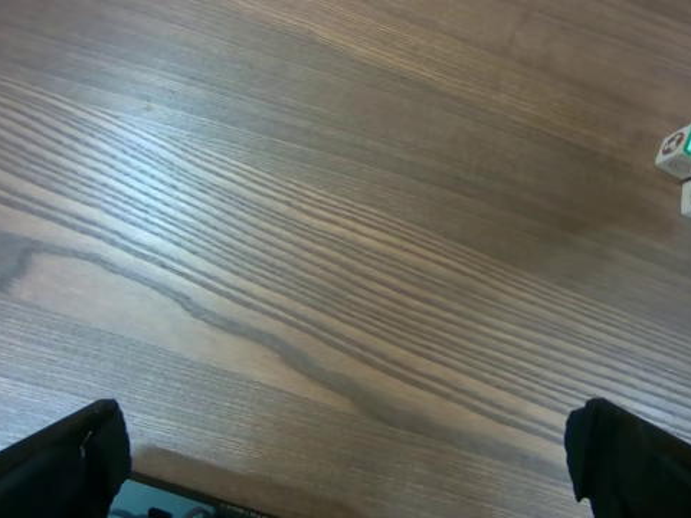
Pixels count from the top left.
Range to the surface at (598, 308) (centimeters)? 36.1 cm
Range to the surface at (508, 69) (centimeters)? 39.2 cm
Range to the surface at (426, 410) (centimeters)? 33.6 cm
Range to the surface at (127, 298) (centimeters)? 33.2 cm
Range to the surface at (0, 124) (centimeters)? 34.7 cm
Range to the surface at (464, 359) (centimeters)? 34.5 cm
